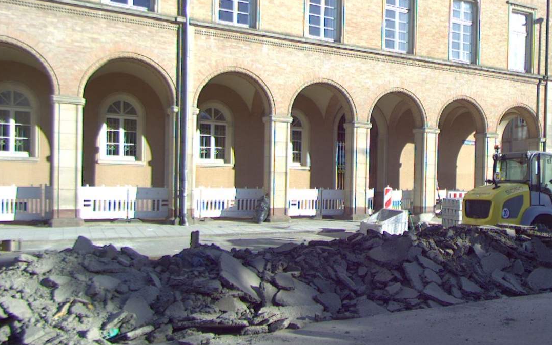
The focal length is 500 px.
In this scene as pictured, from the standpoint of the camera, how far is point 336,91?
1810 cm

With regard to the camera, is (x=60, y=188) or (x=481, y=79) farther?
(x=481, y=79)

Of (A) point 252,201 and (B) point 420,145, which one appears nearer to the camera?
(A) point 252,201

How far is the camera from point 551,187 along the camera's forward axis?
10241 mm

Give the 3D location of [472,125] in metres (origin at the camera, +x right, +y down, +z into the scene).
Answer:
(8.31, -1.93, 20.38)

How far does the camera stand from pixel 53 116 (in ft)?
48.5

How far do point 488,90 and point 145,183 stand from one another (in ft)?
45.3

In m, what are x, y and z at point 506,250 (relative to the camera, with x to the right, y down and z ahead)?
(3.70, 1.20, 7.61)

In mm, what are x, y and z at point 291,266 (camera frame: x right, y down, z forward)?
(216, 1154, 6467)

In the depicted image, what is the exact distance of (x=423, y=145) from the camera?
62.2ft

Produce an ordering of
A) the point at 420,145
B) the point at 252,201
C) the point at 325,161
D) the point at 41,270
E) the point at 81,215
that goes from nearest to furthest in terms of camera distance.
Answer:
1. the point at 41,270
2. the point at 81,215
3. the point at 252,201
4. the point at 420,145
5. the point at 325,161

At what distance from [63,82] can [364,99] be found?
9.42m

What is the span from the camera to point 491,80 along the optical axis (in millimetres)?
19965

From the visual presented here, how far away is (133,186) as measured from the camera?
16359 millimetres

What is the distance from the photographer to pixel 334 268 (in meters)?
6.77

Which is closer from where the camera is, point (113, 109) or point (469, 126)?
point (113, 109)

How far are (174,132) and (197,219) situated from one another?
2.61 metres

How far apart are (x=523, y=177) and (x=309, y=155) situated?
11591 mm

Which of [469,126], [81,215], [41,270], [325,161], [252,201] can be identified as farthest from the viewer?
[469,126]

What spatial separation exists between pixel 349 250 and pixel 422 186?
12.5 metres

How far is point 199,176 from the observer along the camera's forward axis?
63.4ft

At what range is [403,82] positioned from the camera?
18.6 meters

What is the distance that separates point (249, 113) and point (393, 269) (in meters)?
13.7
